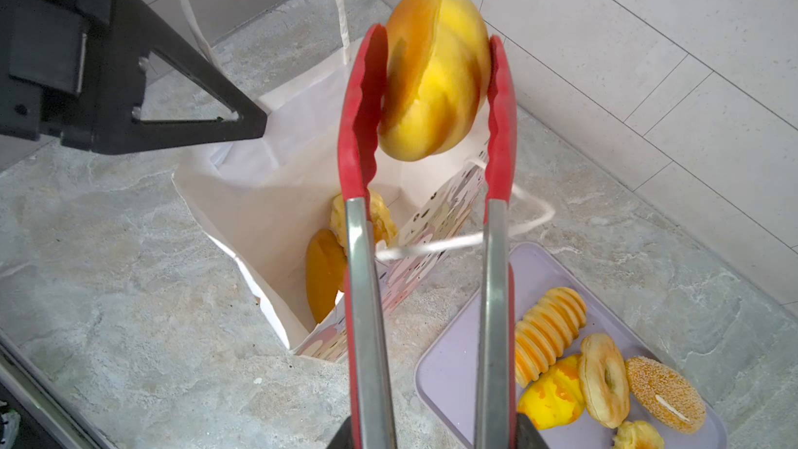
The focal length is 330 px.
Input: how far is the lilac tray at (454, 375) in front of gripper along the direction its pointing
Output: approximately 25 centimeters
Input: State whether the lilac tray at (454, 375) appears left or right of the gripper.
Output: right
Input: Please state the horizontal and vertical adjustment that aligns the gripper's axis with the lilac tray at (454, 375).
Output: 3 centimeters to the right; 24 centimeters down
